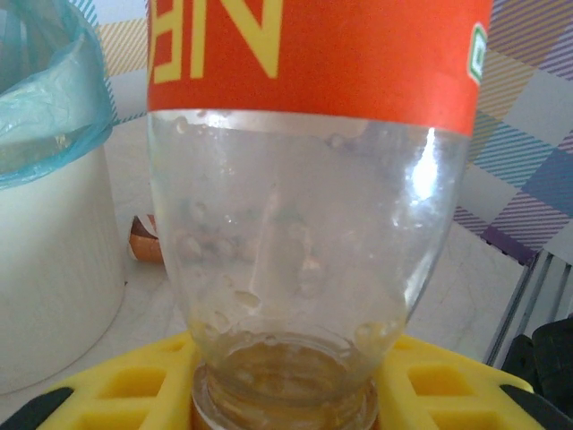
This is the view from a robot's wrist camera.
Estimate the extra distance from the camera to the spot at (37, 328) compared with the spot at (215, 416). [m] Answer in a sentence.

Depth difference is 0.227 metres.

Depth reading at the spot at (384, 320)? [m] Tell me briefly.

0.065 metres, roughly.

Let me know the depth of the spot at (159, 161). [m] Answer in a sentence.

It's roughly 0.066 metres from the lens.

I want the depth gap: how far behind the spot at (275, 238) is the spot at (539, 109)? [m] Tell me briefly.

About 0.470 metres.

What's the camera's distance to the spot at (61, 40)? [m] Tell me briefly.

Estimated at 0.272 metres.

